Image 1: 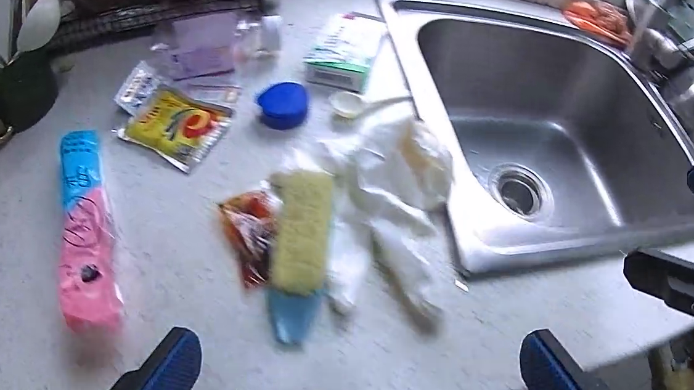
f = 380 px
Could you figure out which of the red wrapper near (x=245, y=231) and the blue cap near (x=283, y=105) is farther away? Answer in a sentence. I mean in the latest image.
Checking the red wrapper near (x=245, y=231) against the blue cap near (x=283, y=105), the farther from the camera turns out to be the blue cap.

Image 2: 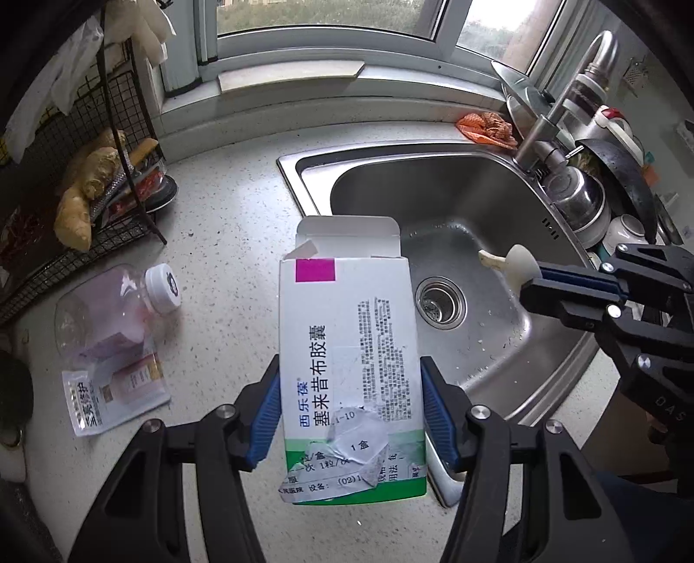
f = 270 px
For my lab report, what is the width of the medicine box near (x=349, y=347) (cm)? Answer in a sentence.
The physical width of the medicine box near (x=349, y=347) comes out to 5.5cm.

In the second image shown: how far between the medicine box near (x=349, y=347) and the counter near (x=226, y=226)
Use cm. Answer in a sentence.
Measured in 3D, the distance from the medicine box near (x=349, y=347) to the counter near (x=226, y=226) is 20.8cm.

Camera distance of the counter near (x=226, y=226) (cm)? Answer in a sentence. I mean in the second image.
Seen from the camera, the counter near (x=226, y=226) lies at a depth of 24.1cm.

